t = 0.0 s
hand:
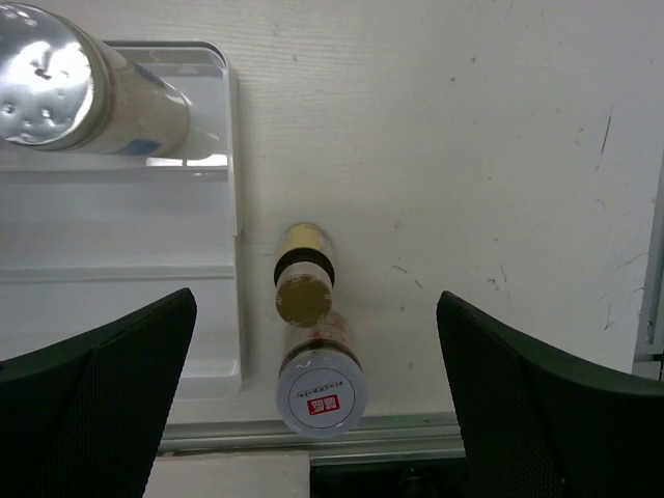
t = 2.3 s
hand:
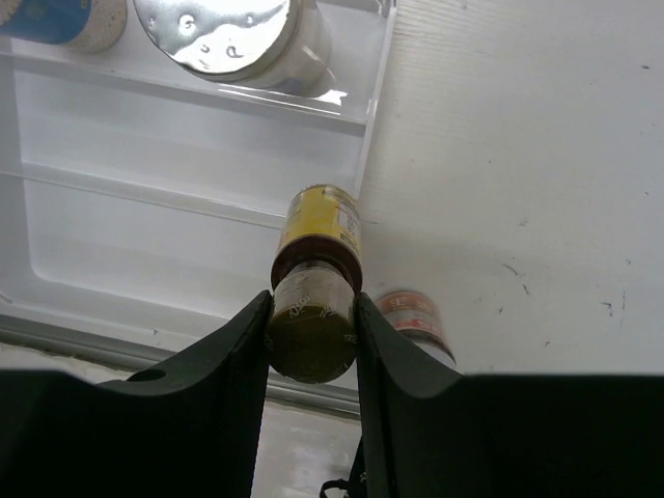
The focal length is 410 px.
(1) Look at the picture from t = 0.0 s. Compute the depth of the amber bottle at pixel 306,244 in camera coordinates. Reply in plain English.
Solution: Relative to the camera, the amber bottle at pixel 306,244 sits at a depth of 25.3 cm.
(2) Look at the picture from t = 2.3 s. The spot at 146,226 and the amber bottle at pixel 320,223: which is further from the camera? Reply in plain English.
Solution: Of the spot at 146,226 and the amber bottle at pixel 320,223, the one with the larger depth is the spot at 146,226.
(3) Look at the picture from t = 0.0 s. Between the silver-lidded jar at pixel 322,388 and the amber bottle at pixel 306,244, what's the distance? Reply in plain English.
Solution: The amber bottle at pixel 306,244 lies at a distance from the silver-lidded jar at pixel 322,388 of about 9.7 cm.
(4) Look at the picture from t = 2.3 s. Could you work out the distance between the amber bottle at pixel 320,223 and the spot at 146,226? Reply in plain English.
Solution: Straight-line distance, the amber bottle at pixel 320,223 to the spot at 146,226: 21.6 cm.
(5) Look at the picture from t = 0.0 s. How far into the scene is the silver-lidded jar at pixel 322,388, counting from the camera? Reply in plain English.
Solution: The camera's distance to the silver-lidded jar at pixel 322,388 comes out to 26.8 cm.
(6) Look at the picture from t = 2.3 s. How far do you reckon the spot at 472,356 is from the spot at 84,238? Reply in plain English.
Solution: Measured point to point, the spot at 472,356 and the spot at 84,238 are 34.2 cm apart.
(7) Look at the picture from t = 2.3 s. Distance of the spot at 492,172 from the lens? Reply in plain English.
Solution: The depth of the spot at 492,172 is 29.8 cm.
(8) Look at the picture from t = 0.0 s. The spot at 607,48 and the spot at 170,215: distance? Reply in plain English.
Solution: From the spot at 607,48 to the spot at 170,215 it is 38.2 cm.
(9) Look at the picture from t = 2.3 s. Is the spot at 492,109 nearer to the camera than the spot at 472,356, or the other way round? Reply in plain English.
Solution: The spot at 472,356 and the spot at 492,109 differ in depth, and the closer of them is the spot at 492,109.
